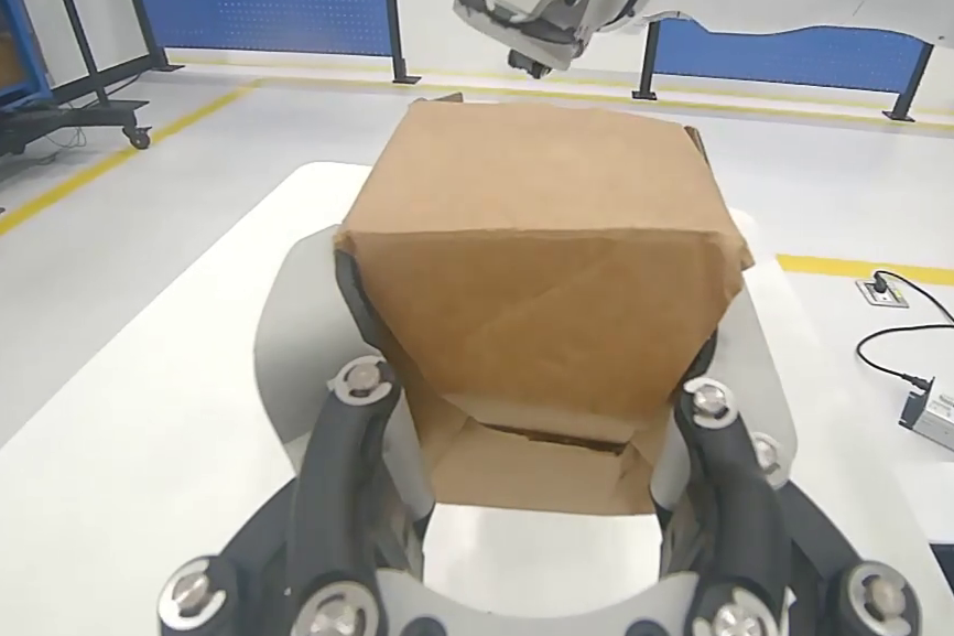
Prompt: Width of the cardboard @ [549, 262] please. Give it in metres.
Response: 0.064 metres or so.

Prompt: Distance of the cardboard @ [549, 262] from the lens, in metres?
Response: I'd estimate 0.091 metres.

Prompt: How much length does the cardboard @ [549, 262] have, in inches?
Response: It measures roughly 3.7 inches.

